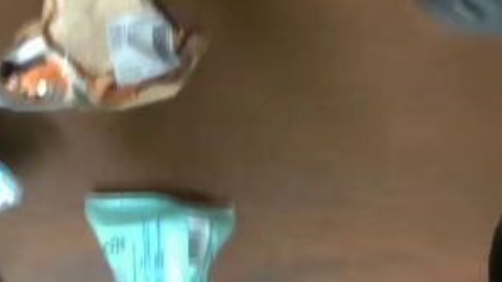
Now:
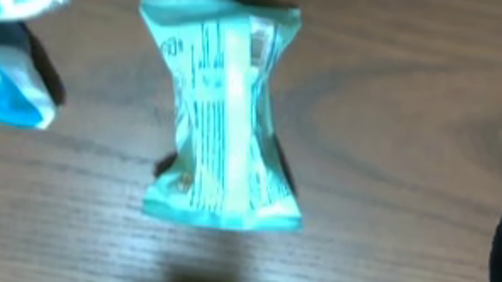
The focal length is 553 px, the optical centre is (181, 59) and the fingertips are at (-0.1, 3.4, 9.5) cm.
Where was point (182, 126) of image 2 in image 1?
out of view
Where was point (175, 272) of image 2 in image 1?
out of view
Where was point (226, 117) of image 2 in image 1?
out of view
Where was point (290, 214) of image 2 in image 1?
out of view
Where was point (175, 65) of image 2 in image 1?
[117, 264]
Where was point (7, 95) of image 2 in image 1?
out of view
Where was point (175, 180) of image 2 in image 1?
out of view
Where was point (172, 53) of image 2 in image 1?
[114, 252]
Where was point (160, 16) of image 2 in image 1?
[104, 215]
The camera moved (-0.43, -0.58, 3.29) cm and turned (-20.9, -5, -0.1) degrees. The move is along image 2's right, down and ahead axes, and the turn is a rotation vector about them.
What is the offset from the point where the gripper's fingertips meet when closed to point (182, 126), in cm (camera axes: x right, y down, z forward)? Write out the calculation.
Match in image 1: out of view, so can't triangulate
Depth ≈ 28.9 cm
Right of the camera = (x - centre x) · depth / focal length = (182 - 181) · 28.9 / 553 = 0.1 cm
Down from the camera = (y - centre y) · depth / focal length = (126 - 59) · 28.9 / 553 = 3.5 cm
From the fingertips = (right, down, depth) - fingertips = (0.1, 3.5, 28.9) - (-0.1, 3.4, 9.5) = (0.2, 0.1, 19.4) cm
Between the fingers? no
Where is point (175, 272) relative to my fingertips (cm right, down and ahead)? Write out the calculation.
Match in image 1: out of view, so can't triangulate
Depth ≈ 32.1 cm
Right of the camera = (x - centre x) · depth / focal length = (175 - 181) · 32.1 / 553 = -0.3 cm
Down from the camera = (y - centre y) · depth / focal length = (272 - 59) · 32.1 / 553 = 12.4 cm
From the fingertips = (right, down, depth) - fingertips = (-0.3, 12.4, 32.1) - (-0.1, 3.4, 9.5) = (-0.2, 9.0, 22.6) cm
Between the fingers? no
